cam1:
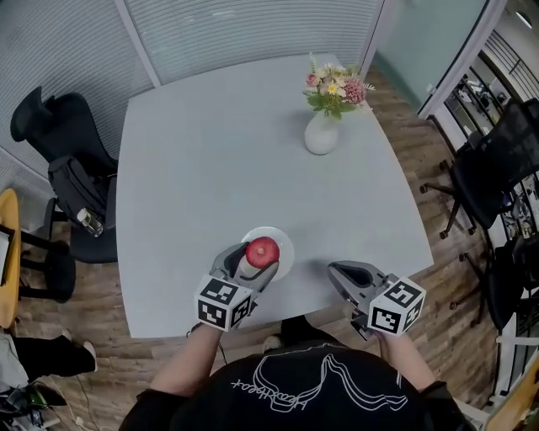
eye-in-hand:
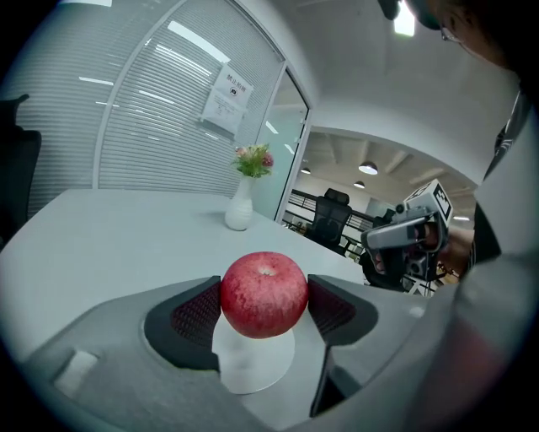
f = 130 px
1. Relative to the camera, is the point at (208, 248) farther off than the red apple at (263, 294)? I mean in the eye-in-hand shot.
yes
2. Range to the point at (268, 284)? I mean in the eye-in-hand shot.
~7.1cm
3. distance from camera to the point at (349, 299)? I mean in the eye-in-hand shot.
~4.9cm
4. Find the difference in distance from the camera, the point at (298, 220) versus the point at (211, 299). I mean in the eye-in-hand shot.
~240.9cm
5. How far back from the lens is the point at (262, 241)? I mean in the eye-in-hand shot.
~44.6cm
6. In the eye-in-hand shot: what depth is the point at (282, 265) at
~8.7cm
